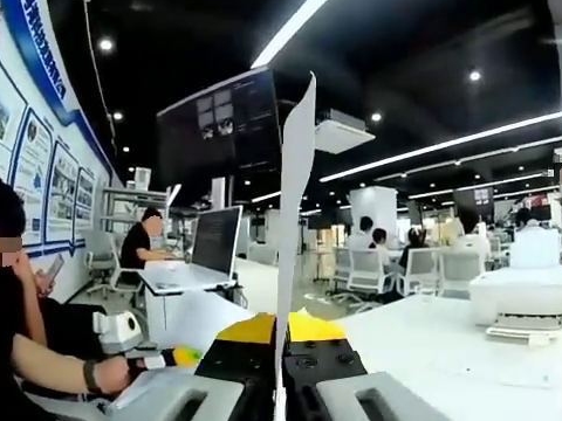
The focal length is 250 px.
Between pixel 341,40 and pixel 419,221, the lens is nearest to pixel 341,40.
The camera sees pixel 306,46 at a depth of 2.1 m.
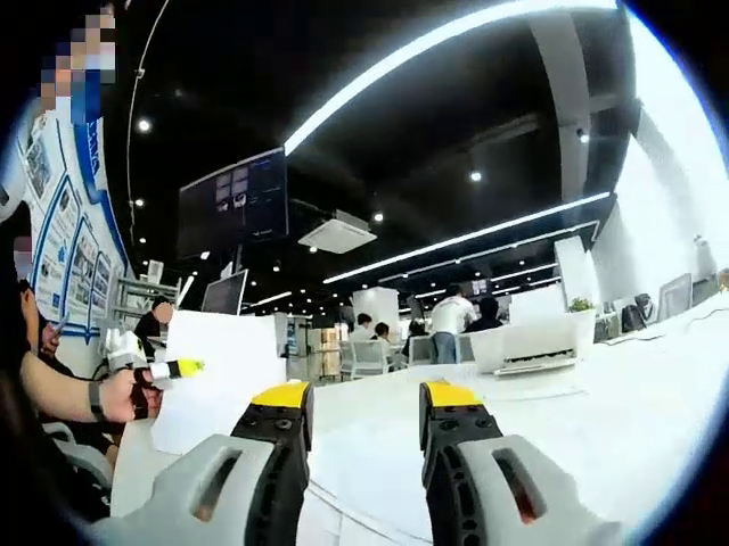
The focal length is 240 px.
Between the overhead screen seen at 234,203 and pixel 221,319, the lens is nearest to pixel 221,319.
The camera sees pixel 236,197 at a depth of 0.8 m.
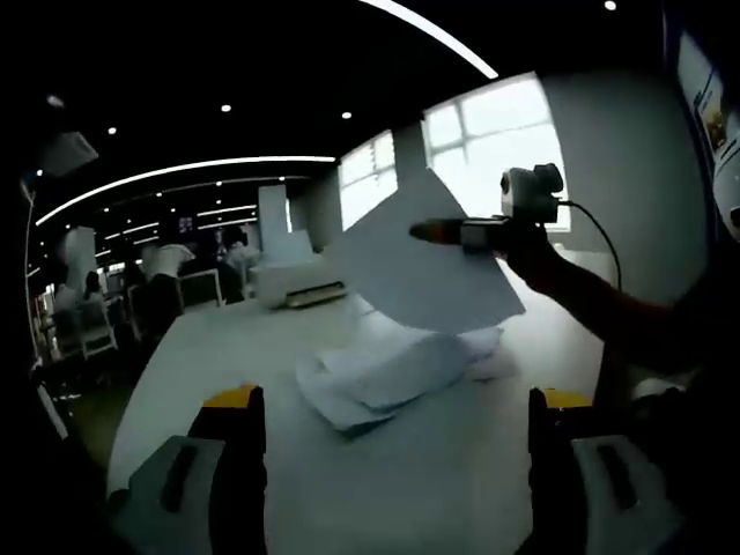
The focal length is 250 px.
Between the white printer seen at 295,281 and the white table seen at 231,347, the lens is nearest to the white table.
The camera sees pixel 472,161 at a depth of 2.5 m.
